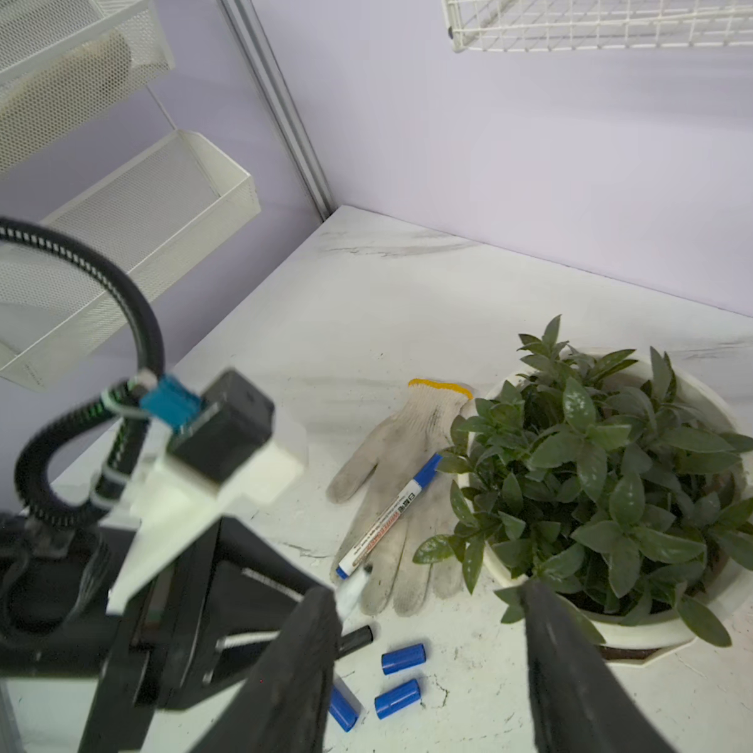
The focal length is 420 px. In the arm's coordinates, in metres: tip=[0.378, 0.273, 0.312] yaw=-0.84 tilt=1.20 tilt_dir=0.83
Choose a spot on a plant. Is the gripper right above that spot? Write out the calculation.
Plant: pixel (608, 508)
Going straight down, the gripper lands at: (517, 710)
Gap right in the image ≈ 0.065 m
Gap up in the image ≈ 0.059 m
Image right, in the arm's axes = (cos(yaw), sin(yaw)) = (cos(-0.84), sin(-0.84)) = (0.667, -0.745)
Image up, in the arm's axes = (-sin(yaw), cos(yaw)) = (0.745, 0.667)
Move = gap right × image right + gap up × image up = 0.065 × (0.667, -0.745) + 0.059 × (0.745, 0.667) = (0.087, -0.009) m
Target = tip + move = (0.378, 0.273) + (0.087, -0.009) = (0.465, 0.264) m
Distance to move = √(0.087² + (-0.009)²) = 0.087 m
Lined up (within 0.02 m)? 0.087 ≥ 0.02, so no
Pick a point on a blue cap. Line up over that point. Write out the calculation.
Blue cap: pixel (407, 694)
Going straight down, the gripper lands at: (517, 710)
Gap right in the image ≈ -0.081 m
Gap up in the image ≈ 0.010 m
Image right, in the arm's axes = (cos(yaw), sin(yaw)) = (cos(-0.84), sin(-0.84)) = (0.667, -0.745)
Image up, in the arm's axes = (-sin(yaw), cos(yaw)) = (0.745, 0.667)
Move = gap right × image right + gap up × image up = -0.081 × (0.667, -0.745) + 0.010 × (0.745, 0.667) = (-0.047, 0.067) m
Target = tip + move = (0.378, 0.273) + (-0.047, 0.067) = (0.331, 0.340) m
Distance to move = √((-0.047)² + 0.067²) = 0.082 m
Lined up to begin with (within 0.02 m)? 0.082 ≥ 0.02, so no
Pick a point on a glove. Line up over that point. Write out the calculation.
Glove: pixel (411, 435)
Going straight down, the gripper lands at: (517, 710)
Gap right in the image ≈ -0.077 m
Gap up in the image ≈ 0.220 m
Image right, in the arm's axes = (cos(yaw), sin(yaw)) = (cos(-0.84), sin(-0.84)) = (0.667, -0.745)
Image up, in the arm's axes = (-sin(yaw), cos(yaw)) = (0.745, 0.667)
Move = gap right × image right + gap up × image up = -0.077 × (0.667, -0.745) + 0.220 × (0.745, 0.667) = (0.113, 0.204) m
Target = tip + move = (0.378, 0.273) + (0.113, 0.204) = (0.491, 0.477) m
Distance to move = √(0.113² + 0.204²) = 0.233 m
Lined up to begin with (within 0.02 m)? 0.233 ≥ 0.02, so no
